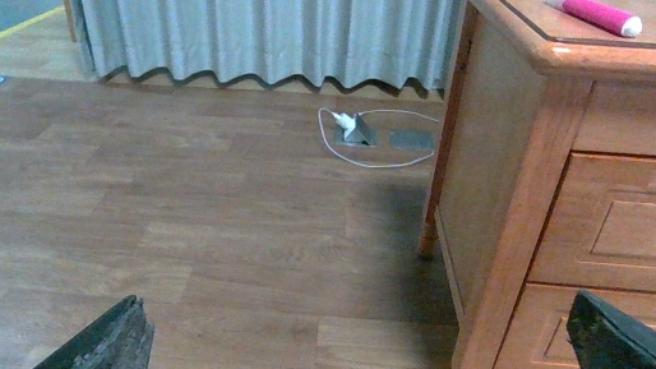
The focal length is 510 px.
<question>What is the projected distance from the fingertips to the pink marker along the approach direction?</question>
<answer>roughly 33.6 centimeters</answer>
<question>How big is the sideways gap from the hand to the pink marker, and which way?</question>
<answer>right 24.2 centimeters</answer>
